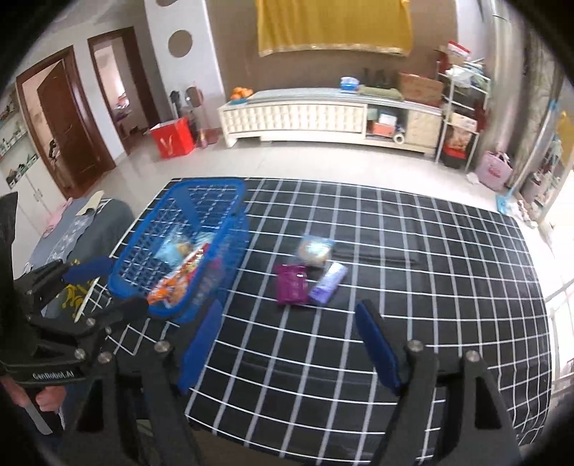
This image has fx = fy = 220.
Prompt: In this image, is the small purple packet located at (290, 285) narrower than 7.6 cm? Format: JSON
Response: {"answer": true}

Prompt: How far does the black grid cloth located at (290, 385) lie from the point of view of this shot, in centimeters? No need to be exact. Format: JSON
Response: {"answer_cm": 26}

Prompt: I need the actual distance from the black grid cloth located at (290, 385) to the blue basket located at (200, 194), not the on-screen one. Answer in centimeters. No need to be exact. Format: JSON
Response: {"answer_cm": 37}

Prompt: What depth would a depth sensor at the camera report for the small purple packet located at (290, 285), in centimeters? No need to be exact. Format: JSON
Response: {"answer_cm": 36}

